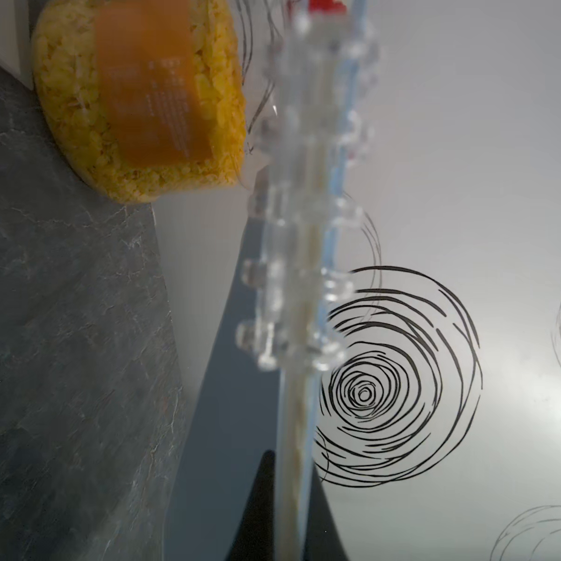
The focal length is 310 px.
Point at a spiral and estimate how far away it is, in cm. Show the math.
Location: (398, 400)
Edge pixels: (389, 482), (415, 271)
Size in the image = sqrt((415 - 389)^2 + (482 - 271)^2) = 213 px
True size ≈ 31.2 cm
Depth = focal length * true size / size in the image = 310 * 31.2 / 213 = 45.4 cm
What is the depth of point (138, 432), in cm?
28.7
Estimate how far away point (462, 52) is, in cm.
37.6
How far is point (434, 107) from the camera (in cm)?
38.7
